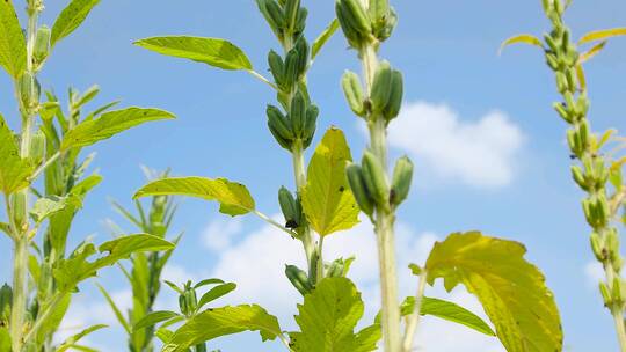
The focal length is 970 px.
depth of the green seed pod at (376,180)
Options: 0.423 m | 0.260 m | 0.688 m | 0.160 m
0.423 m
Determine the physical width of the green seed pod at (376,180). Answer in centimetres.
1.0 cm
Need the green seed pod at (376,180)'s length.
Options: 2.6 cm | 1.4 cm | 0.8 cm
2.6 cm
